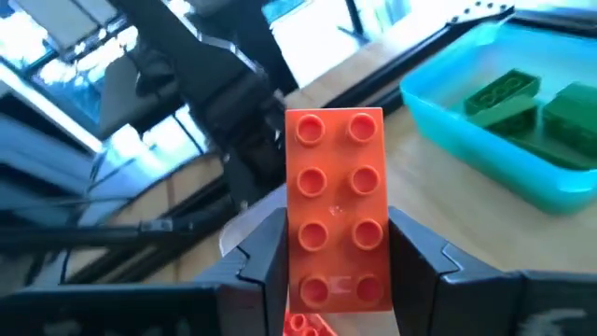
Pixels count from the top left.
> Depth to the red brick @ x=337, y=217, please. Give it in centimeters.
The red brick @ x=337, y=217 sits 9.0cm from the camera.
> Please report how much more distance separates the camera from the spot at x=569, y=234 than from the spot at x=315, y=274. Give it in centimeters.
How much farther the spot at x=569, y=234 is than the spot at x=315, y=274 from the camera: 13.7cm.
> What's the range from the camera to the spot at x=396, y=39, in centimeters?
Measured from the camera, the spot at x=396, y=39 is 49.2cm away.
